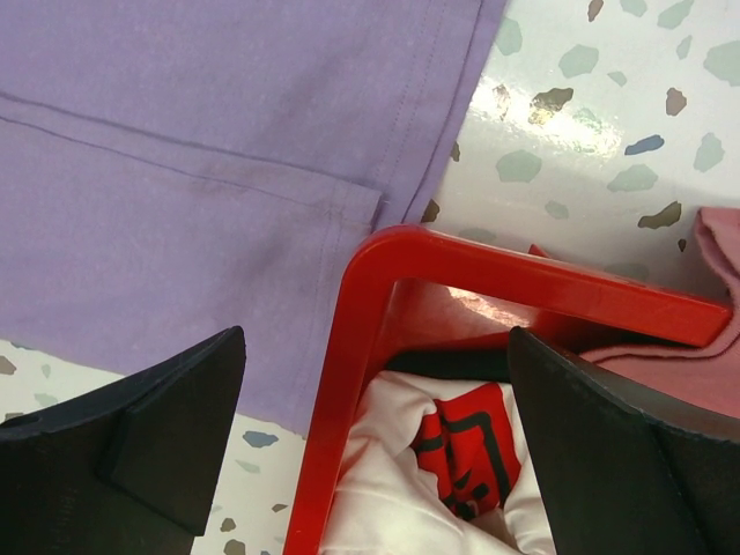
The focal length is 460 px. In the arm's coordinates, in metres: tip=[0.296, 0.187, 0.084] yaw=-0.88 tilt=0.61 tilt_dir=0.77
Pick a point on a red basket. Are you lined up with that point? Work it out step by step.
Red basket: at (370, 301)
Where the gripper would land, going straight down: (374, 339)
Offset right in the image: about -0.001 m
Offset up in the image: about 0.015 m
Image right, in the arm's axes = (cos(yaw), sin(yaw)) = (cos(-0.88), sin(-0.88)) = (0.637, -0.771)
Image up, in the arm's axes = (-sin(yaw), cos(yaw)) = (0.771, 0.637)
Move = offset right * image right + offset up * image up = -0.001 * (0.637, -0.771) + 0.015 * (0.771, 0.637) = (0.011, 0.010) m
Goal = tip + move = (0.296, 0.187) + (0.011, 0.010) = (0.307, 0.197) m
Length of the move = sqrt(0.011^2 + 0.010^2) = 0.015 m
Lined up (within 0.02 m)? 0.015 < 0.02, so yes
